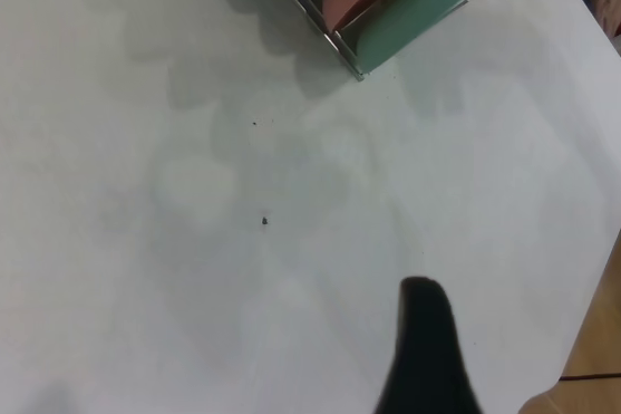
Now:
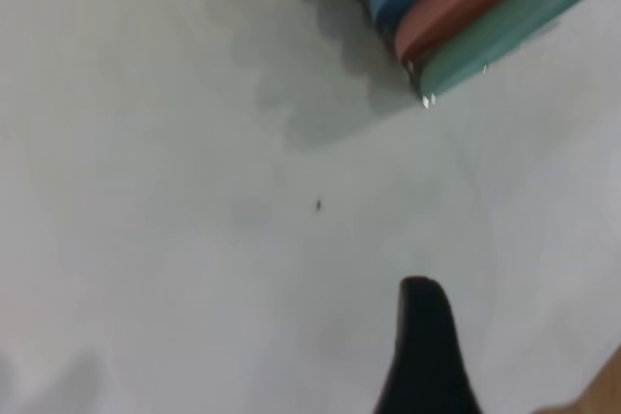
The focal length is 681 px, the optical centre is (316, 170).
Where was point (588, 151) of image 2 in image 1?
[526, 107]
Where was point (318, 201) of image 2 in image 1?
[264, 218]
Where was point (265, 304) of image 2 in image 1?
[220, 355]
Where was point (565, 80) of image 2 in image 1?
[494, 33]
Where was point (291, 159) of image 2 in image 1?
[222, 168]
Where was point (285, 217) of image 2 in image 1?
[227, 241]
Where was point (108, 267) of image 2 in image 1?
[8, 356]
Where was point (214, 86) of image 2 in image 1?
[111, 90]
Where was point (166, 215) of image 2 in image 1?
[76, 270]
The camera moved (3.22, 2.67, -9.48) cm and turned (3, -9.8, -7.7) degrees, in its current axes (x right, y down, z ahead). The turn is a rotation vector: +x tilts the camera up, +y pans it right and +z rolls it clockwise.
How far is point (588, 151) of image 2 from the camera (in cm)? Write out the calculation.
In image 1: (526, 107)
Lens distortion: small
Corrected for the turn = (526, 107) rotated by (-3, 9.8, 7.7) degrees = (666, 178)
Parallax in x = 666 − 588 = 78 px
Pixels from centre = 666 − 316 = 350 px
Depth = (focal length × move right − pixels from centre × move ahead) / parallax = (681 × 3.22 − 350 × (-9.48)) / 78 = (2192.82 − (-3318)) / 78 = 5510.82 / 78 = 70.7 cm
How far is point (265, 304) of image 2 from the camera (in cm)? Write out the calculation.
In image 1: (220, 355)
Lens distortion: small
Corrected for the turn = (220, 355) rotated by (-3, 9.8, 7.7) degrees = (310, 384)
Parallax in y = 384 − 304 = 80 px
Pixels from centre = 384 − 170 = 214 px
Depth = (focal length × move down − pixels from centre × move ahead) / parallax = (681 × 2.67 − 214 × (-9.48)) / 80 = (1818.27 − (-2028.72)) / 80 = 3846.99 / 80 = 48.1 cm
